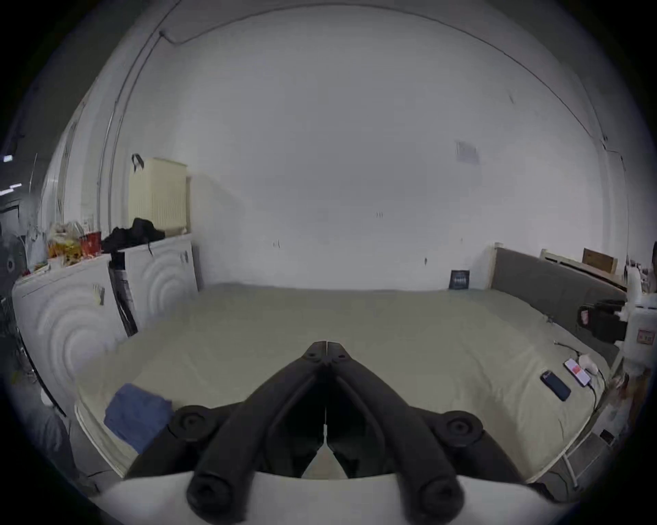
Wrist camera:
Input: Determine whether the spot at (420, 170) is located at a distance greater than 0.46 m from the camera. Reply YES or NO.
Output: YES
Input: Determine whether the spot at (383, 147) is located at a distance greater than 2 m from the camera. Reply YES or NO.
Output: NO
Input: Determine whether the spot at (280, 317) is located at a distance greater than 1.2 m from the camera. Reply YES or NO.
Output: NO
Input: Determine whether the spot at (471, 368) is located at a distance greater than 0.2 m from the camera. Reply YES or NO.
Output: YES
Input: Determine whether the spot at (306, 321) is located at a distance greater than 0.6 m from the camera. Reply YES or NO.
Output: YES
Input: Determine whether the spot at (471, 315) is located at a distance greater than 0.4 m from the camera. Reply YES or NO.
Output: YES
